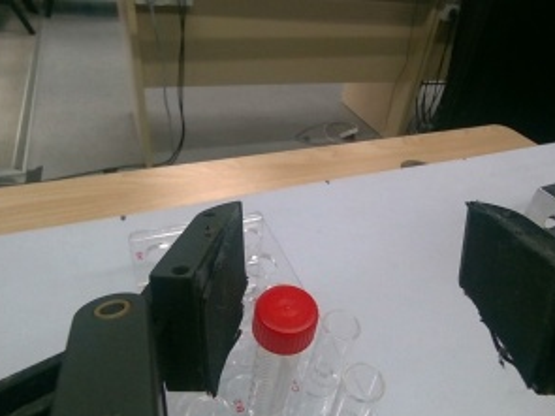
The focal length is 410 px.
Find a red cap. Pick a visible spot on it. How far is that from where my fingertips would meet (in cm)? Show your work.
Where the fingertips would meet: at (348, 232), depth ≈ 11.2 cm
Red cap: at (286, 307), depth ≈ 13.1 cm
Ahead = object depth - fingertip depth = 13.1 - 11.2 = 1.9 cm
Right of the fingertips ≈ -1.8 cm
Down from the fingertips ≈ 2.4 cm
Straight-line distance = √(ahead² + right² + down²) = √(1.9² + (-1.8)² + 2.4²) = 3.6 cm
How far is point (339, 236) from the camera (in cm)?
36.2
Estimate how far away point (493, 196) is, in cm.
45.3
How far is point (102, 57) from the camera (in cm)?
247.3
